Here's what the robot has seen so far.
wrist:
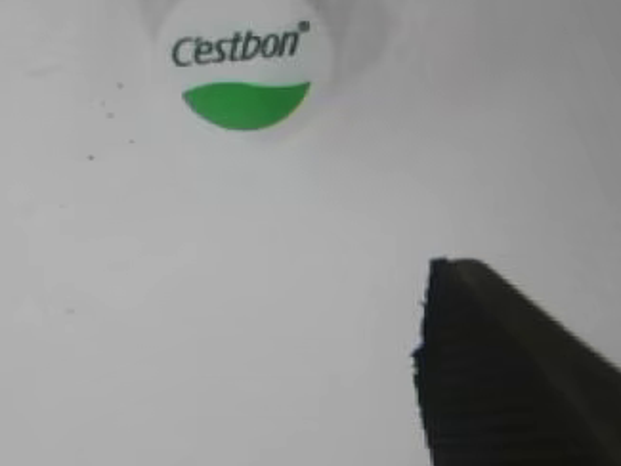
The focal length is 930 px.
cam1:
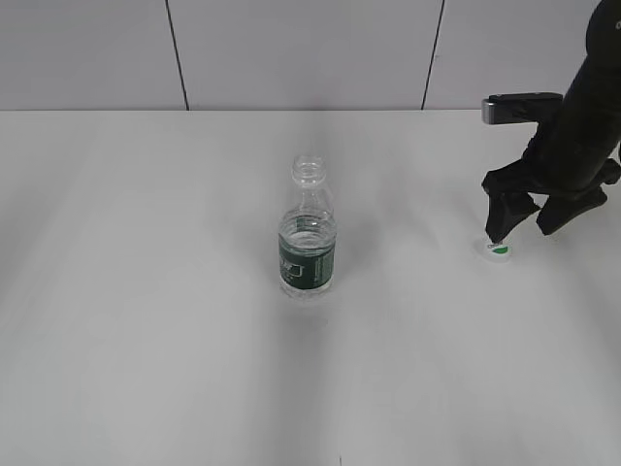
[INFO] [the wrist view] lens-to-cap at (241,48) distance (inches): 5.3
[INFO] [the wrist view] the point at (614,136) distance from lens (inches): 5.9
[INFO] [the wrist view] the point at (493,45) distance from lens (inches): 5.7
